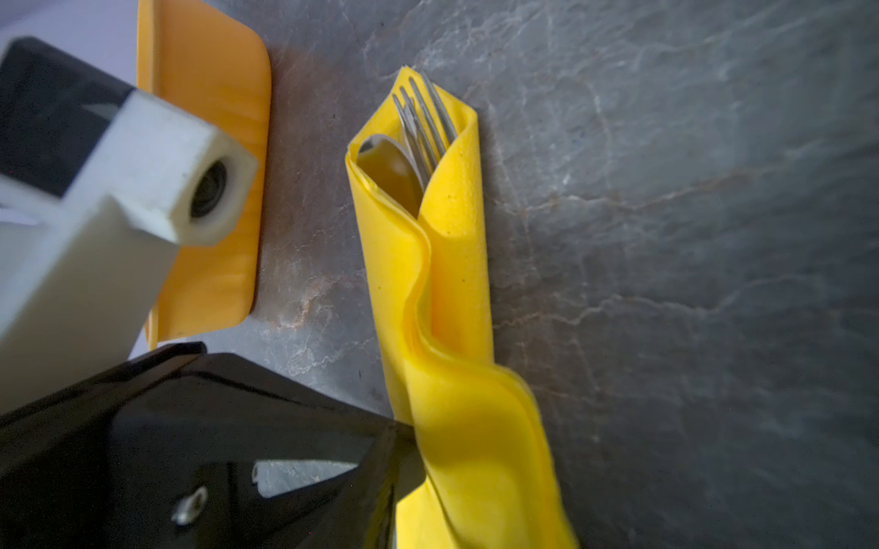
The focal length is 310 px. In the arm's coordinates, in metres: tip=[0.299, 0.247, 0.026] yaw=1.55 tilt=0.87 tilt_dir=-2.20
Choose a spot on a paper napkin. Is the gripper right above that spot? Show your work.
Paper napkin: at (456, 293)
Where the gripper would land: (440, 440)
Gap right in the image: about 0.005 m
Gap up in the image: about 0.042 m
Image right, in the arm's axes = (cos(yaw), sin(yaw)) = (cos(1.55), sin(1.55)) = (0.021, 1.000)
Image up, in the arm's axes = (-sin(yaw), cos(yaw)) = (-1.000, 0.021)
Move = gap right * image right + gap up * image up = 0.005 * (0.021, 1.000) + 0.042 * (-1.000, 0.021) = (-0.042, 0.006) m
Target = tip + move = (0.299, 0.247) + (-0.042, 0.006) = (0.257, 0.253) m
Distance to move = sqrt((-0.042)^2 + 0.006^2) = 0.042 m
Lined up (within 0.02 m)? 0.042 >= 0.02, so no
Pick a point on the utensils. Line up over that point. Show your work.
Utensils: at (422, 129)
Where the gripper would land: (440, 440)
Gap right in the image: about -0.018 m
Gap up in the image: about 0.096 m
Image right, in the arm's axes = (cos(yaw), sin(yaw)) = (cos(1.55), sin(1.55)) = (0.021, 1.000)
Image up, in the arm's axes = (-sin(yaw), cos(yaw)) = (-1.000, 0.021)
Move = gap right * image right + gap up * image up = -0.018 * (0.021, 1.000) + 0.096 * (-1.000, 0.021) = (-0.096, -0.016) m
Target = tip + move = (0.299, 0.247) + (-0.096, -0.016) = (0.203, 0.231) m
Distance to move = sqrt((-0.096)^2 + (-0.016)^2) = 0.097 m
Lined up to begin with (within 0.02 m)? 0.097 >= 0.02, so no
